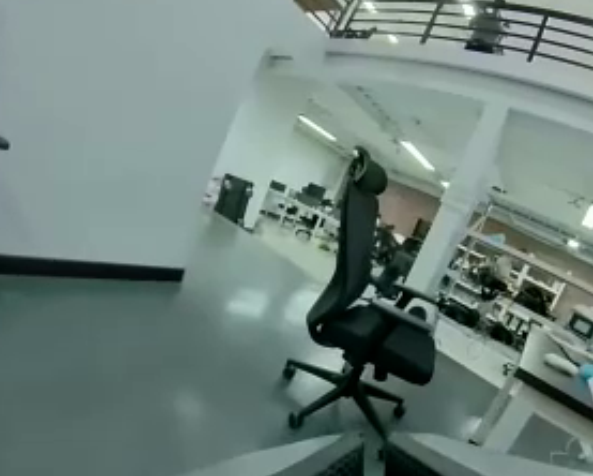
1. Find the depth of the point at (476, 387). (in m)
2.158 m.
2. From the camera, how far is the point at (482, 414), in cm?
173.5 cm.
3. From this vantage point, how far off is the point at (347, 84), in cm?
417.4 cm.
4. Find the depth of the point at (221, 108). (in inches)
76.3 in.
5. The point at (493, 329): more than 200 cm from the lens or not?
Yes.
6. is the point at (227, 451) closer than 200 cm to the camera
Yes.
